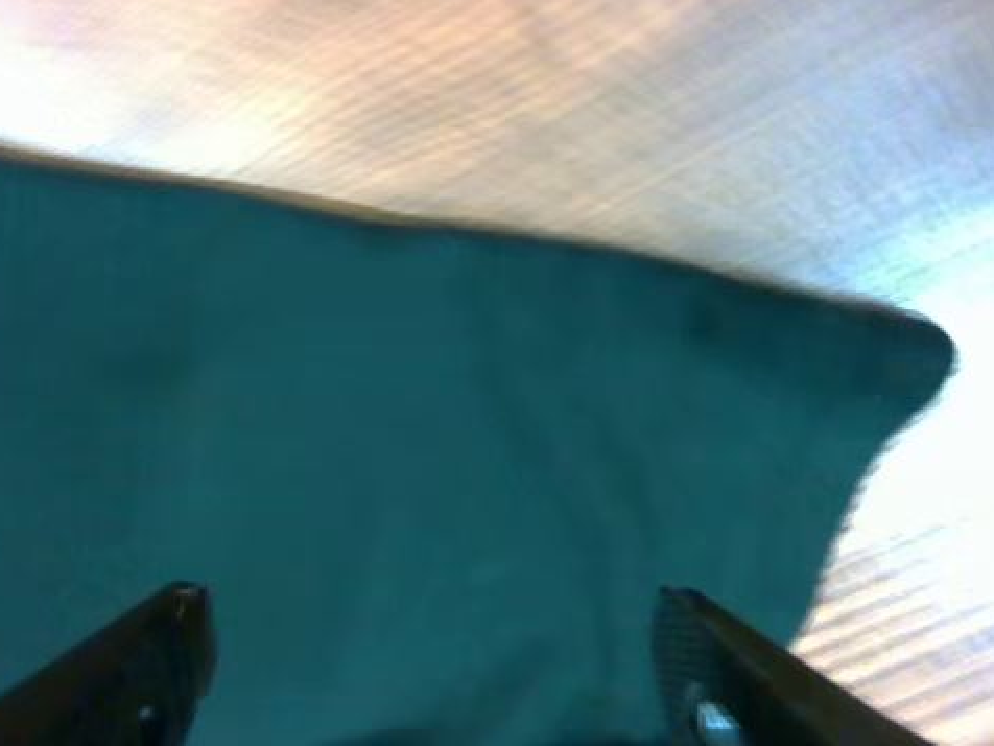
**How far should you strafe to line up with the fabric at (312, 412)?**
Left 37mm.

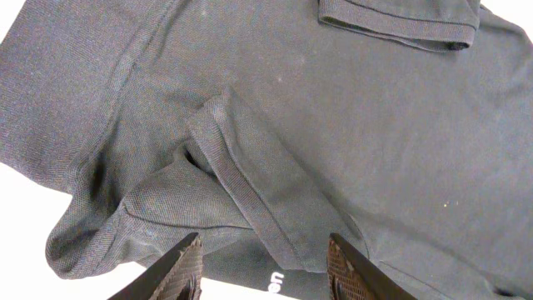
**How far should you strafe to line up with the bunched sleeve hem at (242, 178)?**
Left 16mm.

